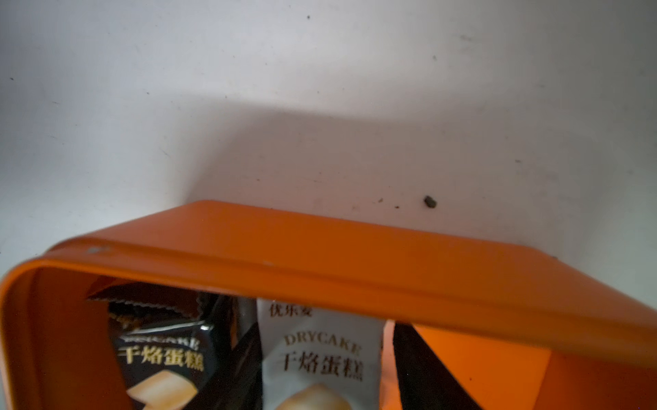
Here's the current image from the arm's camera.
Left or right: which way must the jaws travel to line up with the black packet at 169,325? left
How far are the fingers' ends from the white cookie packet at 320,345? About 24 millimeters straight-line.
